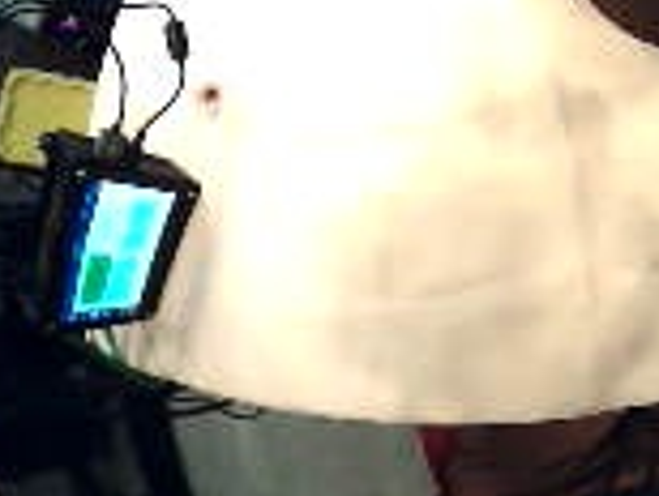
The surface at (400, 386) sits 0.19 meters from the camera.
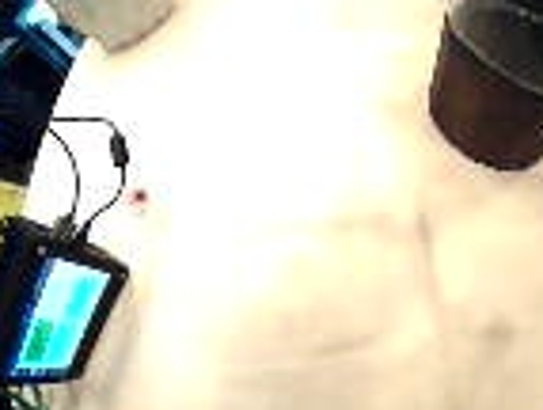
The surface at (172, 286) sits 0.23 meters from the camera.
